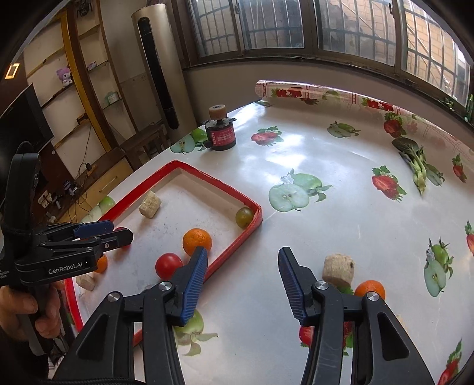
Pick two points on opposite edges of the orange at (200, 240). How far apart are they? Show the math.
True size ≈ 3.5 cm
Endpoints: (182, 244), (211, 238)
Size in pixels = √((211 − 182)² + (244 − 238)²) = 30 px
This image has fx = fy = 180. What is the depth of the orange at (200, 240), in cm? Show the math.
Distance = focal length × true size / size in pixels = 180 × 3.5 / 30 = 21.0 cm
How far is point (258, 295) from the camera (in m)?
0.176
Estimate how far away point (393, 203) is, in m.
0.218
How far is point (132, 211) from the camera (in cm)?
28.4
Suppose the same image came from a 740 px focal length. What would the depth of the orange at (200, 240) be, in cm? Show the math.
Distance = focal length × true size / size in pixels = 740 × 3.5 / 30 = 86.3 cm
